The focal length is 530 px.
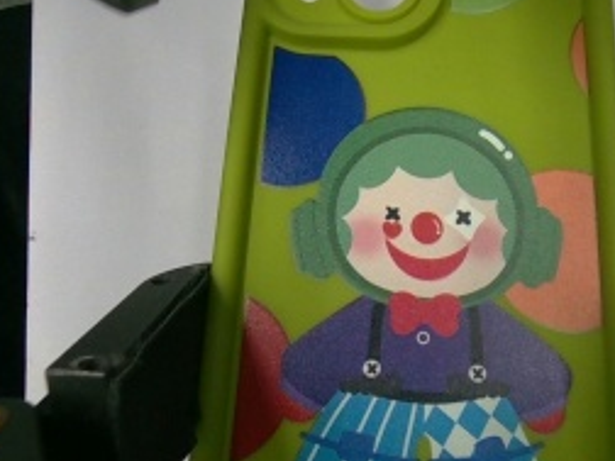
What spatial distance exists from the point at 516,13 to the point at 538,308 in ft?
0.175

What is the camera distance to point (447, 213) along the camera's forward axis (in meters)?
0.084

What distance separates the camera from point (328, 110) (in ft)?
0.301

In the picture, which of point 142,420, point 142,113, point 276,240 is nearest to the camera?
point 142,420

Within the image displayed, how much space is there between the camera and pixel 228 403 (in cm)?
8.0

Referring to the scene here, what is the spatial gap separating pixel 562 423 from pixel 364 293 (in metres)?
0.035

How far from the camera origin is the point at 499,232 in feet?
0.270

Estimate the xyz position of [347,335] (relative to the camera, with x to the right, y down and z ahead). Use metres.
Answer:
(0.006, 0.016, 0.080)

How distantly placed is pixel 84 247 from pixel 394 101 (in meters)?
0.153

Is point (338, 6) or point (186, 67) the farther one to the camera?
point (186, 67)

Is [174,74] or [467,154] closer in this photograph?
[467,154]

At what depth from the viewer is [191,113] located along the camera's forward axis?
217mm

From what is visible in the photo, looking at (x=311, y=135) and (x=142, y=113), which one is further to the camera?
(x=142, y=113)

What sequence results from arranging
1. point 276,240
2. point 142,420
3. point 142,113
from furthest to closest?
point 142,113
point 276,240
point 142,420

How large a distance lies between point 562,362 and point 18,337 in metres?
0.303

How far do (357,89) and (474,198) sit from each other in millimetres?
28

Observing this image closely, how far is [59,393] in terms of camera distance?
0.060 meters

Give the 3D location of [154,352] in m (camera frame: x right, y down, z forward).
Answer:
(-0.019, 0.015, 0.068)

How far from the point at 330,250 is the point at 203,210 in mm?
126

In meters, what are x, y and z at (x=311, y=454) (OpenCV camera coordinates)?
(0.001, 0.033, 0.076)

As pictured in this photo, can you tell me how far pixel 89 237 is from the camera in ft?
0.677

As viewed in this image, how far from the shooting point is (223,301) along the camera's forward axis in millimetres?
83

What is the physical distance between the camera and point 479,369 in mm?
77
